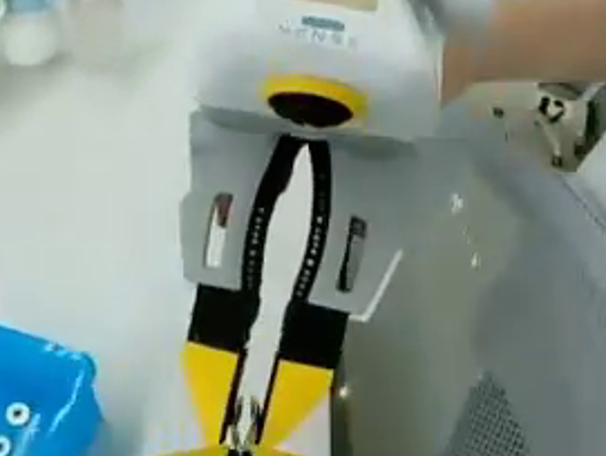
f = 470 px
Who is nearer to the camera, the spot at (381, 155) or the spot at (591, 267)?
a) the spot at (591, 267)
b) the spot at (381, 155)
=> b
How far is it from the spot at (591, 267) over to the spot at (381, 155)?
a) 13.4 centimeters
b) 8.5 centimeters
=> a
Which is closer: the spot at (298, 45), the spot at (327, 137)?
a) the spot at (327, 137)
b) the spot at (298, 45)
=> b
